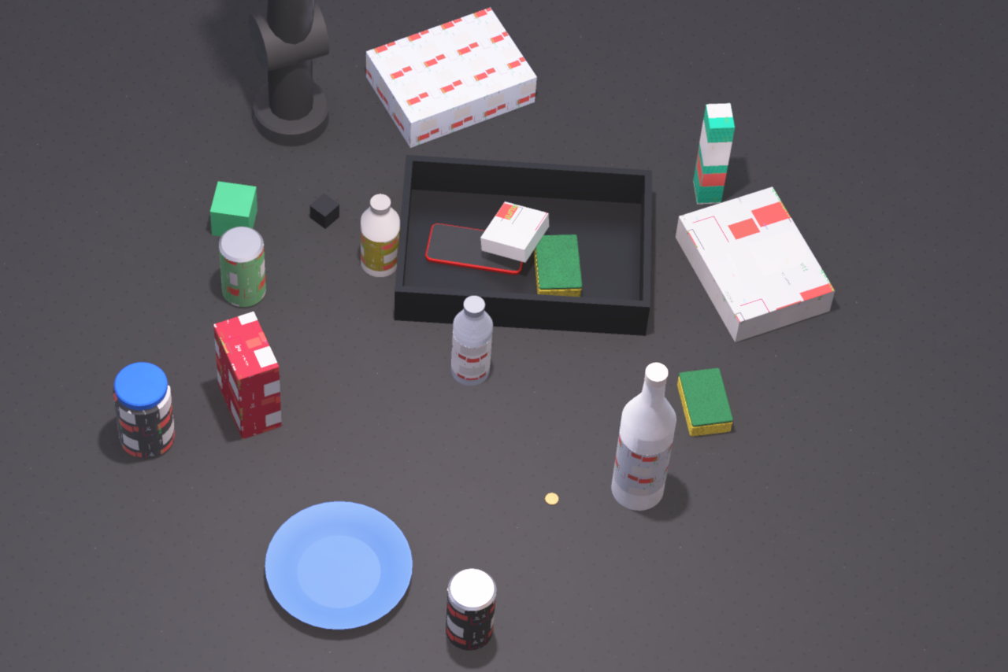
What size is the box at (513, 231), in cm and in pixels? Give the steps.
Physical span ≈ 8.1 cm
Opposite edges: (490, 225), (540, 239)
Span in pixels = √((540 − 490)² + (239 − 225)²) = 52 px
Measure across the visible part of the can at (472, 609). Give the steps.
Physical span ≈ 6.4 cm
Opposite edges: (446, 608), (493, 610)
Span in pixels = √((493 − 446)² + (610 − 608)²) = 47 px
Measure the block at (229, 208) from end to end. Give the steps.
Physical span ≈ 6.9 cm
Opposite edges: (211, 208), (257, 208)
Span in pixels = 257 − 211 = 46 px
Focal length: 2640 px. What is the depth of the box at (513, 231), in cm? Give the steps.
Distance from the camera = focal length × physical span ÷ span in pixels = 2640 × 8.1 ÷ 52 = 411.2 cm
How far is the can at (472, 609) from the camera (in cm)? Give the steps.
Distance from the camera = focal length × physical span ÷ span in pixels = 2640 × 6.4 ÷ 47 = 359.5 cm
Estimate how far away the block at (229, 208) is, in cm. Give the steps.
Distance from the camera = focal length × physical span ÷ span in pixels = 2640 × 6.9 ÷ 46 = 396.0 cm
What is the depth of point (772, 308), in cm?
394.9
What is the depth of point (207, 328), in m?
3.947
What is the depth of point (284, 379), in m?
3.901
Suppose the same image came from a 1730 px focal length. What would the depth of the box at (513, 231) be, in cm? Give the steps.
Distance from the camera = focal length × physical span ÷ span in pixels = 1730 × 8.1 ÷ 52 = 269.5 cm
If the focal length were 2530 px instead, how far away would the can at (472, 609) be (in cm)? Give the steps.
Distance from the camera = focal length × physical span ÷ span in pixels = 2530 × 6.4 ÷ 47 = 344.5 cm
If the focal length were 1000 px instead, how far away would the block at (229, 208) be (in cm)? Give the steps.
Distance from the camera = focal length × physical span ÷ span in pixels = 1000 × 6.9 ÷ 46 = 150.0 cm
